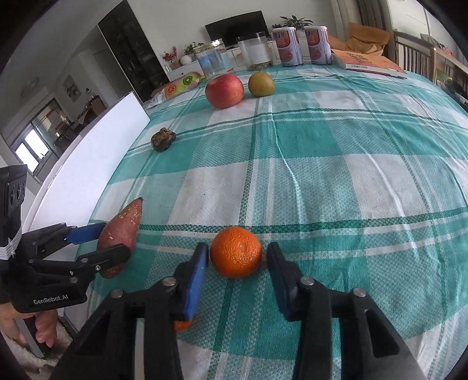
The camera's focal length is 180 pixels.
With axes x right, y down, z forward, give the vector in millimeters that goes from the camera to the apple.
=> (-19, -180, 253)
